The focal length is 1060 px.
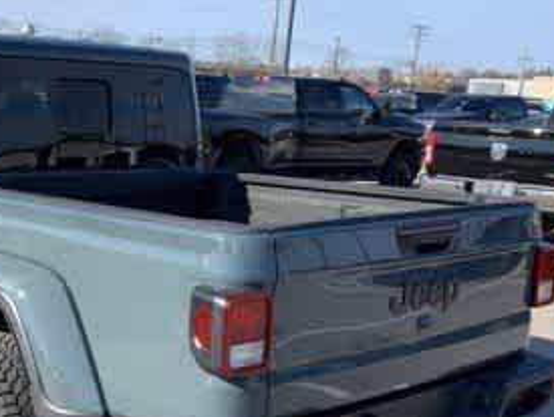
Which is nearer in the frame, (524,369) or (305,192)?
(524,369)

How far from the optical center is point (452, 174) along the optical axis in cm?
1146

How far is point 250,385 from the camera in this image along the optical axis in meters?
3.00

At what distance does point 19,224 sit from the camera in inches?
137

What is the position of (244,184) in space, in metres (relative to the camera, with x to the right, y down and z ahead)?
(-0.16, -0.11, 5.11)

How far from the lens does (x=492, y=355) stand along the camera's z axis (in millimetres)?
4053

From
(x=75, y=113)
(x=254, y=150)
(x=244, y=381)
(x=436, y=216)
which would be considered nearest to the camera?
(x=244, y=381)

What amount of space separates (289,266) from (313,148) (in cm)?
1277

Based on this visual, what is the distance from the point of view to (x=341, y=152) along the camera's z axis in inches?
636

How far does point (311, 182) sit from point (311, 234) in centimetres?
192

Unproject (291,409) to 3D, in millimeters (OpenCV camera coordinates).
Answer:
(42, 594, 3133)

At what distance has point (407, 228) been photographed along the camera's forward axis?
348 cm

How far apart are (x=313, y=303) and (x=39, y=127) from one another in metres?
1.78

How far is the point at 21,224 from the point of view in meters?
3.48

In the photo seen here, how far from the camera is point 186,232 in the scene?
3022mm

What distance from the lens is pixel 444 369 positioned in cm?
376

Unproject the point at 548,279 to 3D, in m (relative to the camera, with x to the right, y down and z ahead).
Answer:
(1.06, 0.28, 4.34)

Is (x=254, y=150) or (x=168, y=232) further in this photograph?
(x=254, y=150)

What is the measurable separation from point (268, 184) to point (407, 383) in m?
1.71

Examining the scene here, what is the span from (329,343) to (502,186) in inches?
326

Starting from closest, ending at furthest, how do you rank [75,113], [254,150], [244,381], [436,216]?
[244,381], [436,216], [75,113], [254,150]

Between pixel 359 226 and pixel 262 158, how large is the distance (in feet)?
39.5

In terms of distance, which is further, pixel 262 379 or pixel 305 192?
pixel 305 192
